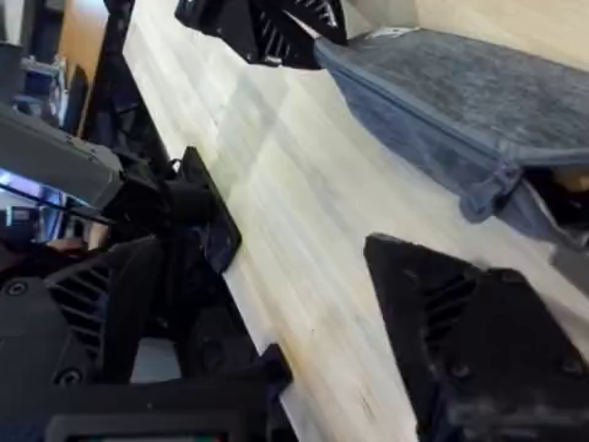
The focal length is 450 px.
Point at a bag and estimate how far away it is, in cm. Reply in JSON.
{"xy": [520, 129], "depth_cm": 21.7}
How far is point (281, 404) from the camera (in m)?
0.494
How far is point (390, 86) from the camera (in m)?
0.262
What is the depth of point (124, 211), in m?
0.540
